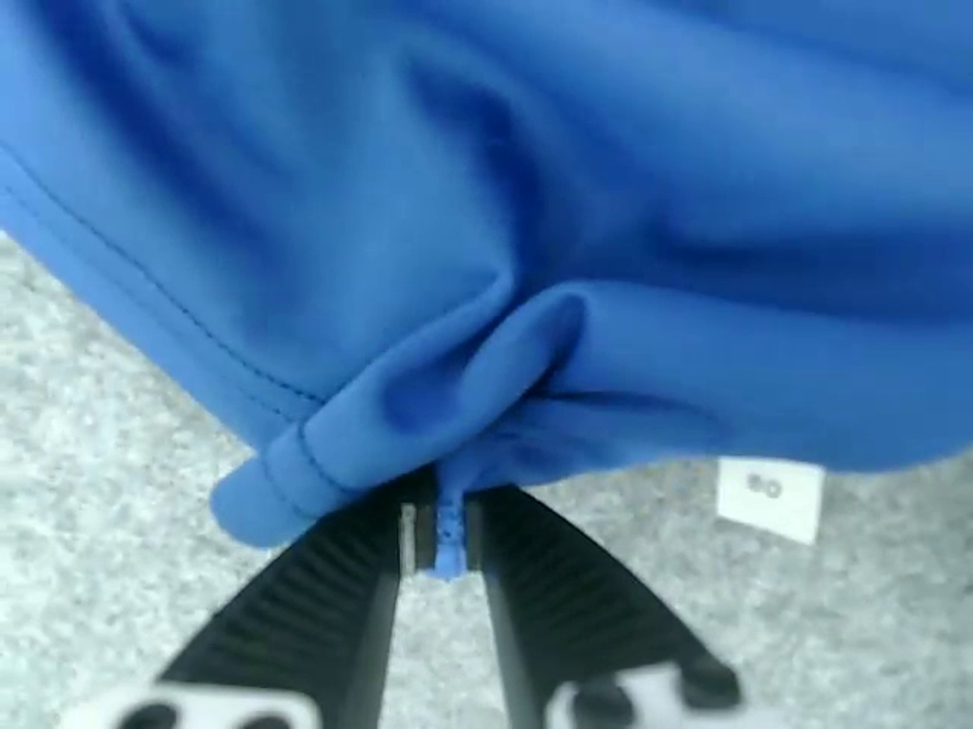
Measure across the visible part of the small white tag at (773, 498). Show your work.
Physical size ~ 1.9 cm
Edge pixels: (716, 490), (822, 506)
Size in the image = sqrt((822 - 716)**2 + (506 - 490)**2) = 107 px
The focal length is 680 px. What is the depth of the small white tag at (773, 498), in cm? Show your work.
Distance from the camera = focal length * physical size / size in the image = 680 * 1.9 / 107 = 12.1 cm
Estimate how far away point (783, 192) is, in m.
0.100
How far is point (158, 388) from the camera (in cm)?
12.0
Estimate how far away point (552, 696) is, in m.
0.077
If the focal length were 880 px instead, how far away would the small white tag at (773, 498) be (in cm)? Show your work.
Distance from the camera = focal length * physical size / size in the image = 880 * 1.9 / 107 = 15.6 cm
